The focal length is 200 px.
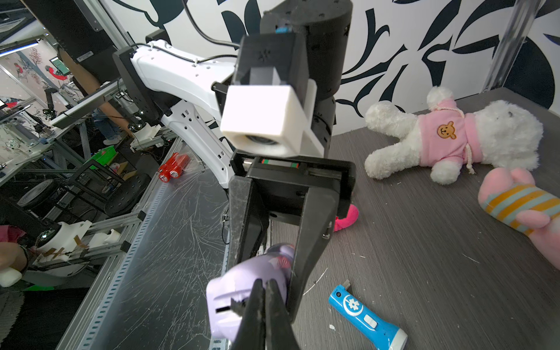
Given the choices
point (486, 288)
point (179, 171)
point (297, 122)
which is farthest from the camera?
point (179, 171)

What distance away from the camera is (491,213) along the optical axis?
14.03 inches

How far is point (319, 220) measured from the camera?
0.13 m

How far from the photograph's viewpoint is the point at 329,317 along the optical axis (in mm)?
363

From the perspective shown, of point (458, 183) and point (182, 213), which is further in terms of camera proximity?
point (182, 213)

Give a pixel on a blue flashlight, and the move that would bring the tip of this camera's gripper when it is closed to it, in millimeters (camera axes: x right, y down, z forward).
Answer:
(364,318), offset (152, 162, 219)

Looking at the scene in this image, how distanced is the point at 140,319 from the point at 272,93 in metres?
0.62

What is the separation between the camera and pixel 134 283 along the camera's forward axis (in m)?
0.56

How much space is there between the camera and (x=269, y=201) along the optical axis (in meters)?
0.18

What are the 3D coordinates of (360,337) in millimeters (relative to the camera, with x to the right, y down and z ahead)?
(155, 254, 330)

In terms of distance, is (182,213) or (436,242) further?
(182,213)

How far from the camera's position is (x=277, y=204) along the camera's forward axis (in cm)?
17.5

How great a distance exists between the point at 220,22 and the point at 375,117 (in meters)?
0.48

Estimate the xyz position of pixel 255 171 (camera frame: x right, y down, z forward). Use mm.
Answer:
(-12, -4, 158)

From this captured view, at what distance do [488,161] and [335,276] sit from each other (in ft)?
1.29

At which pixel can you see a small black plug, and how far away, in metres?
(238,305), 0.100 metres

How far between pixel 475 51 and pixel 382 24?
0.28 metres

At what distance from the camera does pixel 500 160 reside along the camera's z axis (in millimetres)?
396

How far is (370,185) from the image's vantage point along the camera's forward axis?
0.51m
